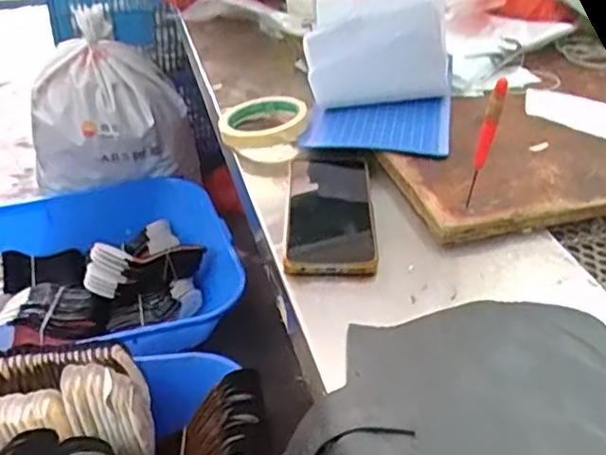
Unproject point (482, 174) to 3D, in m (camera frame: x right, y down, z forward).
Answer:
(0.162, -0.048, 0.584)

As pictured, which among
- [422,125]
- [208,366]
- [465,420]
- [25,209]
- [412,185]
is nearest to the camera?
[465,420]

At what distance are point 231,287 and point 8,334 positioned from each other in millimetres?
465

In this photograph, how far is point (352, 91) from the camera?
2.210ft

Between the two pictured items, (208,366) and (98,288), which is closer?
(208,366)

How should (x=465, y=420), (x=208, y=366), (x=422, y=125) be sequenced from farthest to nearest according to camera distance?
(x=208, y=366), (x=422, y=125), (x=465, y=420)

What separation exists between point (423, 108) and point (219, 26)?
0.381 metres

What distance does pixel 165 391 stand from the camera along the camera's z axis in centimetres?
115.3

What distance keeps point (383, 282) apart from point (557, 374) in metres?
0.144

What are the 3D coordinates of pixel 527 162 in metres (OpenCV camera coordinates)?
(0.213, -0.061, 0.610)

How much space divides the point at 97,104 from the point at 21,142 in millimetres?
850

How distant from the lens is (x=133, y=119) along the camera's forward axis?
1.452 m

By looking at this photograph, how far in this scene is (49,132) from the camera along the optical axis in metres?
1.497

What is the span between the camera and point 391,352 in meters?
0.430

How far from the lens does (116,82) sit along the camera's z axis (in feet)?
4.653

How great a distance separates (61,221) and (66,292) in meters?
0.220

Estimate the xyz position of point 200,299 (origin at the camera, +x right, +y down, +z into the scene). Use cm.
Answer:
(-23.2, 16.1, 145.6)

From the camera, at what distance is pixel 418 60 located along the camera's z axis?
669mm

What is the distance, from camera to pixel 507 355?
422mm

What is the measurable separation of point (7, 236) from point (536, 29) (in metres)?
1.217

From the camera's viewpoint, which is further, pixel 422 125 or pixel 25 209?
pixel 25 209

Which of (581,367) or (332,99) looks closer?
(581,367)

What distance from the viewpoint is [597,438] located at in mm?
381
